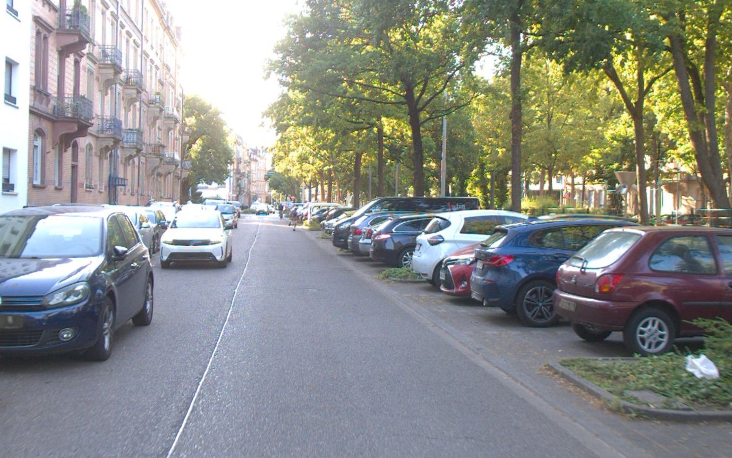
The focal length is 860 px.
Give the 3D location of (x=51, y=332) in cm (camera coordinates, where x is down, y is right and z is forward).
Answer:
(89, -284, 768)

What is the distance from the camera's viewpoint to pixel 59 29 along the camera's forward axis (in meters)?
36.4

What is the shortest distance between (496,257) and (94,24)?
37482 mm

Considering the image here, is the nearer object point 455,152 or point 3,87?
point 3,87

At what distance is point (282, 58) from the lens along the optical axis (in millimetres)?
32573

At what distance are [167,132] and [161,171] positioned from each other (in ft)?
11.4

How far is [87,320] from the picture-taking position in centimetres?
793

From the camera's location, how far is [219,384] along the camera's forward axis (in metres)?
7.48

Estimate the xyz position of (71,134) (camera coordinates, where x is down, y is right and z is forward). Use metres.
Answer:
(-3.85, -12.66, 36.35)

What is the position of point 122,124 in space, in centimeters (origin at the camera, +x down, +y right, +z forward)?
(-631, -1531, 5346)

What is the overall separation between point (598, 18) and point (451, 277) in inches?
297

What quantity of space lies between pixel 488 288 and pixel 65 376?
632 cm

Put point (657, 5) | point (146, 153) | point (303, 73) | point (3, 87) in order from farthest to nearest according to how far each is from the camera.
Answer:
point (146, 153) > point (303, 73) > point (3, 87) > point (657, 5)

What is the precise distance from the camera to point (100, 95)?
4698cm

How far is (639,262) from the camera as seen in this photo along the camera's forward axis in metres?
9.42

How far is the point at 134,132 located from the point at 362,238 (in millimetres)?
31140

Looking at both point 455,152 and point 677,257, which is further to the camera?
point 455,152

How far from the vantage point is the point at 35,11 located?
1287 inches

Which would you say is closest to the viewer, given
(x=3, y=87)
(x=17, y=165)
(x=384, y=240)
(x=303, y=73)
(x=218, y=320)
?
(x=218, y=320)

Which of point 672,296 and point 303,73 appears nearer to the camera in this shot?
point 672,296

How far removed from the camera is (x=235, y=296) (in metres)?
15.1

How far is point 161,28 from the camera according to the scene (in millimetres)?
70823

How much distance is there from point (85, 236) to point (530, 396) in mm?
5414
